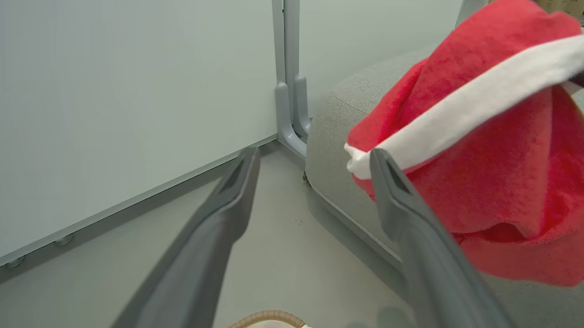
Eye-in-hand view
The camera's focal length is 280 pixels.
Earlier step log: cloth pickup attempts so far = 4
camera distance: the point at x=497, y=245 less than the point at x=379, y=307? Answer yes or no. Yes.
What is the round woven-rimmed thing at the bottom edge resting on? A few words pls on the grey floor
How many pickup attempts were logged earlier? The log recorded 4 pickup attempts.
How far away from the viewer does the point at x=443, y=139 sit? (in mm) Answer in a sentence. The point at x=443, y=139 sits about 127 mm away.
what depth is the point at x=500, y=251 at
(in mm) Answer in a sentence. It's 166 mm away.
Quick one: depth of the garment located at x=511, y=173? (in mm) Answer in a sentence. It's 135 mm away.
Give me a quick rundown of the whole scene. A wrist camera looks down past two grey gripper fingers at a plain grey floor, with white panels on grey metal supports behind. On the right, a red cloth with a white band hangs in front of a grey upholstered piece. The edge of something round with a tan woven rim shows at the bottom.
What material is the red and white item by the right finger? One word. Fabric
